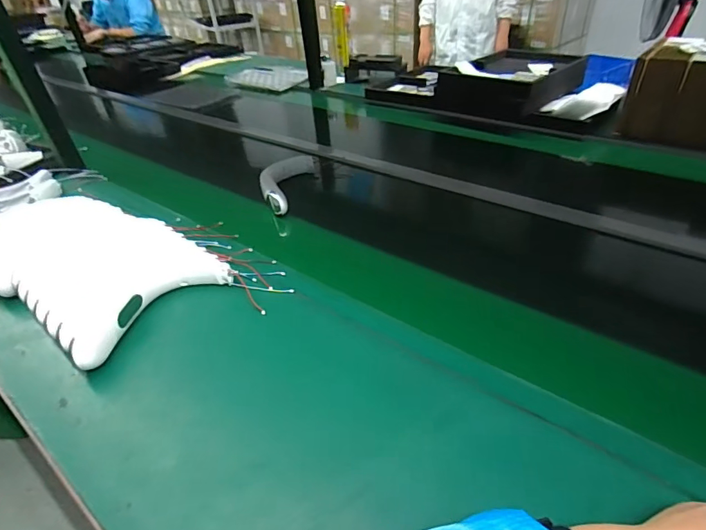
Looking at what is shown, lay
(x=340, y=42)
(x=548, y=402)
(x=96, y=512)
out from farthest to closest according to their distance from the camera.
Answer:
1. (x=340, y=42)
2. (x=548, y=402)
3. (x=96, y=512)

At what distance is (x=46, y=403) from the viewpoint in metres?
0.512

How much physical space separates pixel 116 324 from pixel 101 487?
22.7 centimetres

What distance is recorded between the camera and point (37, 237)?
2.483 ft

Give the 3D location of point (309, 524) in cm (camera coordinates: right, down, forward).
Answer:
(-4.0, 24.5, 38.1)

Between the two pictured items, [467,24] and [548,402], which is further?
[467,24]

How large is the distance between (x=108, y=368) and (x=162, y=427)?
0.145 m

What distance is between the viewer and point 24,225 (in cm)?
79.7

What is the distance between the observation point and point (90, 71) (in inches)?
86.52

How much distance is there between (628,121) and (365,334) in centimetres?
96.7

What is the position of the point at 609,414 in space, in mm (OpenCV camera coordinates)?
(381, 223, 589)

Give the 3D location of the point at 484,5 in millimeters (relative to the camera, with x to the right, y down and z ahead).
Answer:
(703, -1367, 2273)

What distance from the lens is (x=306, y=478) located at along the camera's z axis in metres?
0.414

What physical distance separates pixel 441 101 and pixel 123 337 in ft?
3.648

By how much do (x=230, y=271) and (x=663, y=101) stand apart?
1068 mm

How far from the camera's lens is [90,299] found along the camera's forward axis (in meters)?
0.618

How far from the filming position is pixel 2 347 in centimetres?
60.2

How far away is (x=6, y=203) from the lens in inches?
37.01

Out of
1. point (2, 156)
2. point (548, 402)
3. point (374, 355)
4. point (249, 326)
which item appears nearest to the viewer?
point (548, 402)

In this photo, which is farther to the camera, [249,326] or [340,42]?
[340,42]

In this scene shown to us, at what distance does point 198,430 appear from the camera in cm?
46.5

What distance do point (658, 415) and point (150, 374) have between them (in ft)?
2.260

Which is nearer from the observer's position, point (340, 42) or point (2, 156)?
point (2, 156)
